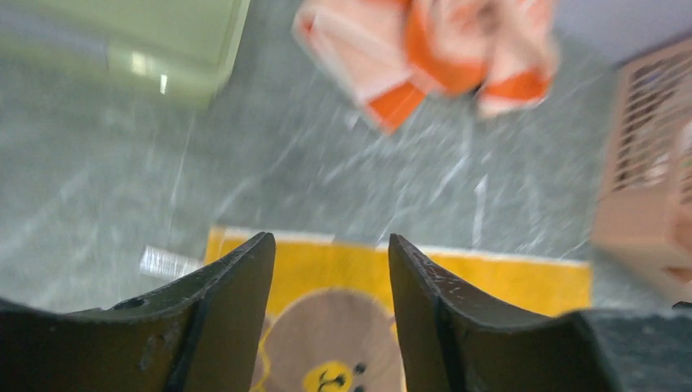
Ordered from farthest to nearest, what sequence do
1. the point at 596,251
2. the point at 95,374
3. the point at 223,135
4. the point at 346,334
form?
1. the point at 596,251
2. the point at 346,334
3. the point at 223,135
4. the point at 95,374

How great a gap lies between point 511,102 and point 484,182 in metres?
0.094

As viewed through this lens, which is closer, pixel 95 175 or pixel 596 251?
pixel 95 175

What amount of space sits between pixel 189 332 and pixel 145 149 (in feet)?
0.800

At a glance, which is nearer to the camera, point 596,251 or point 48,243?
point 48,243

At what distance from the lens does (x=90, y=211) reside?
0.819ft

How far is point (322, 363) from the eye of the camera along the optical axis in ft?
1.010

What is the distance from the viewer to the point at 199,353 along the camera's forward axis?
0.240 feet

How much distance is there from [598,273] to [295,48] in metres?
0.500

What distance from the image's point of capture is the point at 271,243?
143mm

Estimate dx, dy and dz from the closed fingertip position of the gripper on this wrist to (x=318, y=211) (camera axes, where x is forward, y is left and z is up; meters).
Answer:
(0.175, 0.018, 0.005)

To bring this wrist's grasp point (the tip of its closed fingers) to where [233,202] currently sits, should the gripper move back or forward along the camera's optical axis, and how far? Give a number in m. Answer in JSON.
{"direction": "forward", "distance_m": 0.144}

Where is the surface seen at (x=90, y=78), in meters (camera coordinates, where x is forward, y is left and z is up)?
(0.259, 0.190, 0.089)

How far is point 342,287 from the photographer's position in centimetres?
32.4

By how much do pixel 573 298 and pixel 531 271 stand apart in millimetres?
85

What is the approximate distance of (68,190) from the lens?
0.246m

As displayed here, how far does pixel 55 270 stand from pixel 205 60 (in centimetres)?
19.4

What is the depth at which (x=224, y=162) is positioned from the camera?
29.3 cm

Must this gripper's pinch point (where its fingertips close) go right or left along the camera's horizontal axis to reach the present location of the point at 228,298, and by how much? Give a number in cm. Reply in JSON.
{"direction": "left", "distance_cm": 2.4}

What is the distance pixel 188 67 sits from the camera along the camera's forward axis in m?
0.290

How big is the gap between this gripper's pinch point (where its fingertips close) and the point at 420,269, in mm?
56

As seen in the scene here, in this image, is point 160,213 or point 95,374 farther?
point 160,213

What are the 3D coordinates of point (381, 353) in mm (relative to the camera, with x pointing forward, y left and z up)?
(333, -35, -147)

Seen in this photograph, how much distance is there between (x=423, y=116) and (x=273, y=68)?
6.64 inches

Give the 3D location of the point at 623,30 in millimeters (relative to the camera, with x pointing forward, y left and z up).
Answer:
(513, -411, 247)

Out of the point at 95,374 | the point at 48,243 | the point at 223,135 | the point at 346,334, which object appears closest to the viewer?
the point at 95,374

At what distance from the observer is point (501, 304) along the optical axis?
0.255 feet
